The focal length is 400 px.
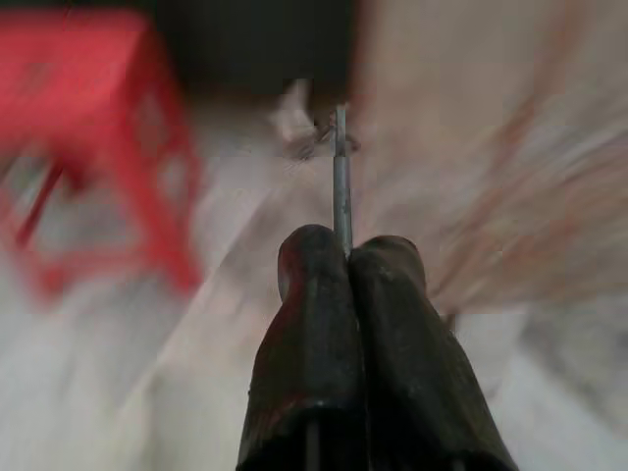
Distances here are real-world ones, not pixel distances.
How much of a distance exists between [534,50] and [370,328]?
0.272m

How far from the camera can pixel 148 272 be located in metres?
0.843

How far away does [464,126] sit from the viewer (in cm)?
30.4

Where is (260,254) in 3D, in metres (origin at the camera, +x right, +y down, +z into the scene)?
(-0.120, 0.051, 0.877)

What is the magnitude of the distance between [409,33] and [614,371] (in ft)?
2.914

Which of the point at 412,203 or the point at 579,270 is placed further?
the point at 579,270

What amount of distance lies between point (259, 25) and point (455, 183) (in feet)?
2.194

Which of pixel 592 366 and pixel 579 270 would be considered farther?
pixel 592 366

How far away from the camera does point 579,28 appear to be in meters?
0.252

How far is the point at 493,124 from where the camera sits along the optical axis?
0.305m

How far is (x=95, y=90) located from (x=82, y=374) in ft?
1.662

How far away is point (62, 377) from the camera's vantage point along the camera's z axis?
716 millimetres

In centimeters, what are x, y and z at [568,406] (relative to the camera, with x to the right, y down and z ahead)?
(48.8, 33.8, 75.9)

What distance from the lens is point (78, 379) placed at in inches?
28.08

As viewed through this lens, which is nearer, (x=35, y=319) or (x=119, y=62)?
(x=119, y=62)

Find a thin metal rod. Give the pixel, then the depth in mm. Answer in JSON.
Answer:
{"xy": [340, 177], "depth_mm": 119}

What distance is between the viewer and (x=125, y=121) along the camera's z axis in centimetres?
55.1

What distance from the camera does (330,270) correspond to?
3.02 inches
